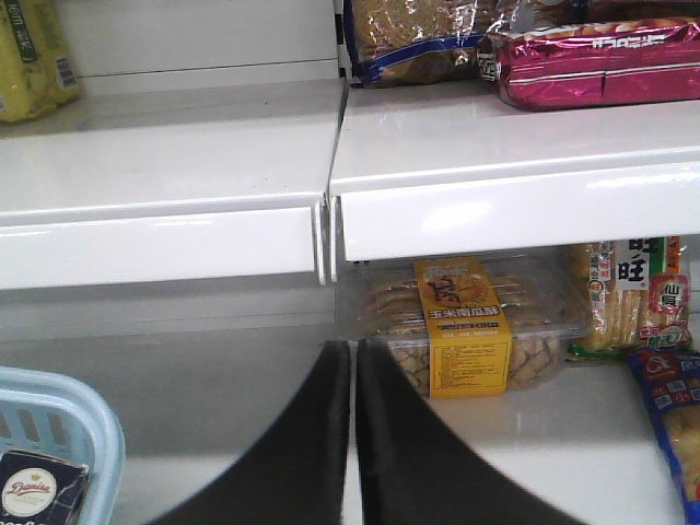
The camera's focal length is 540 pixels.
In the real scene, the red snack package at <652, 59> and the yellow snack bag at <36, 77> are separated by 18.1 inches, point to point.
